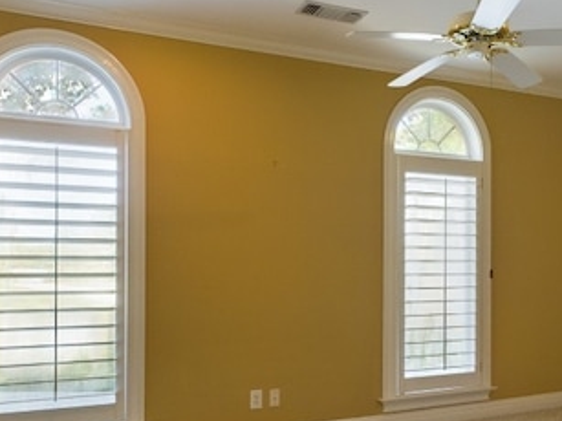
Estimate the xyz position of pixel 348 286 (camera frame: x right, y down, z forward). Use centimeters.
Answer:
(53, 58, 450)

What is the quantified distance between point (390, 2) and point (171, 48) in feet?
4.98

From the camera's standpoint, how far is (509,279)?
195 inches

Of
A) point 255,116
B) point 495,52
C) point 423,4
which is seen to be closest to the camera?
point 495,52

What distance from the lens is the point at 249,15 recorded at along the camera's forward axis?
4.01 metres

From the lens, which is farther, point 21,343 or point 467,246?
point 467,246

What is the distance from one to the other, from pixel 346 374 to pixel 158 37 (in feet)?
8.94

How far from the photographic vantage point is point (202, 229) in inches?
166

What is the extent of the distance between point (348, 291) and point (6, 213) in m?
2.31

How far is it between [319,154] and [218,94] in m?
0.83

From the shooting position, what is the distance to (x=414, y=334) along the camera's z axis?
4606mm

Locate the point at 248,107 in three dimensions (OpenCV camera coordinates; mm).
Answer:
(-209, -724, 4379)

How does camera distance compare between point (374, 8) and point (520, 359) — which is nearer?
point (374, 8)

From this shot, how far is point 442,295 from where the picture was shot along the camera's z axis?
470 cm

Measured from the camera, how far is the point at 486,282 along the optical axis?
4831 mm

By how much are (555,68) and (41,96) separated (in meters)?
3.79

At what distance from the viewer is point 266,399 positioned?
4.24m

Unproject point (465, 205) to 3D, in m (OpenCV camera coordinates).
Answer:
(1.56, -0.04, 4.85)

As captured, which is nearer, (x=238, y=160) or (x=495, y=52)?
(x=495, y=52)

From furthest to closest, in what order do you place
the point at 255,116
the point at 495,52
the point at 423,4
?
1. the point at 255,116
2. the point at 423,4
3. the point at 495,52

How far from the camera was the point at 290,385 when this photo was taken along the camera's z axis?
431 cm

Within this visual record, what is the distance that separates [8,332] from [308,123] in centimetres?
239

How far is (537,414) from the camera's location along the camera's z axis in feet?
15.7
